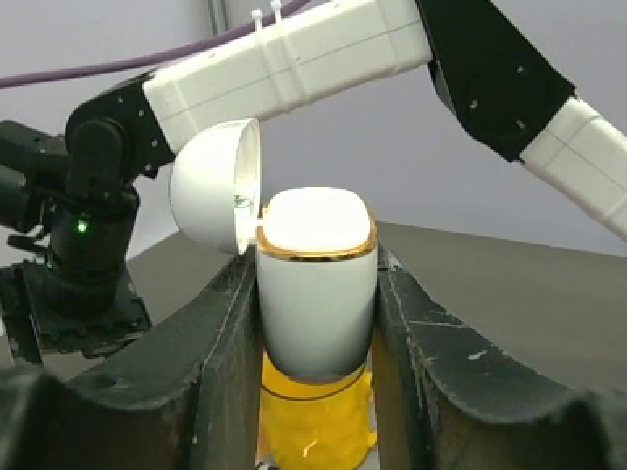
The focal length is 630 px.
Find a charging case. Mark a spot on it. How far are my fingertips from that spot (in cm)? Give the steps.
Where the fingertips would meet: at (317, 263), depth: about 14.9 cm
Charging case: at (315, 294), depth: about 11.6 cm
Forward = object depth - fingertip depth = 11.6 - 14.9 = -3.3 cm
Right of the fingertips: about -0.1 cm
Down from the fingertips: about 0.2 cm
Distance = sqrt(forward^2 + right^2 + down^2) = sqrt((-3.3)^2 + (-0.1)^2 + 0.2^2) = 3.3 cm
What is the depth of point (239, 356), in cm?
9.7
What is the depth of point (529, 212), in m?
0.878
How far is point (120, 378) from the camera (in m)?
0.074
